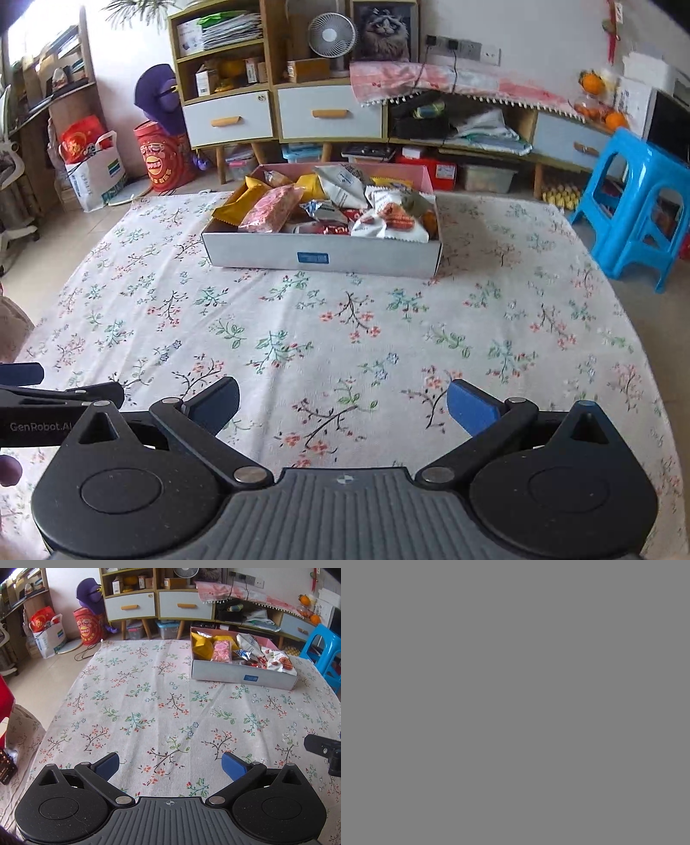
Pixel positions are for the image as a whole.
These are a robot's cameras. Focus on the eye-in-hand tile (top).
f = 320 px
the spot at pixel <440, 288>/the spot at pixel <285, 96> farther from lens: The spot at pixel <285, 96>.
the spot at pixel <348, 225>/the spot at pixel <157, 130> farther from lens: The spot at pixel <157, 130>.
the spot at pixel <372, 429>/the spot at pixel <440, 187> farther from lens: The spot at pixel <440, 187>.
